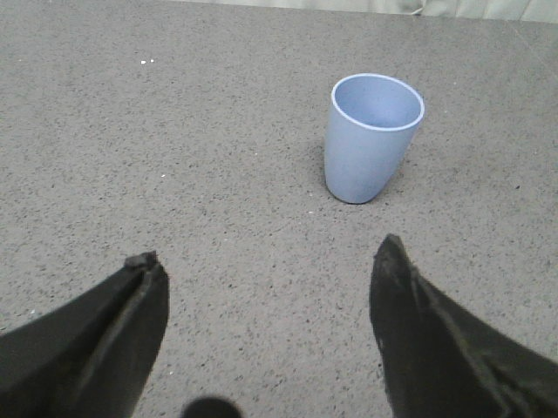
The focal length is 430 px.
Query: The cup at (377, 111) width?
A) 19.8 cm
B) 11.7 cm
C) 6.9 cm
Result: C
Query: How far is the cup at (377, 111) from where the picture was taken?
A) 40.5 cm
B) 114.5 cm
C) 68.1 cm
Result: A
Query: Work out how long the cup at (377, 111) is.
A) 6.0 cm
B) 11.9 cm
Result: B
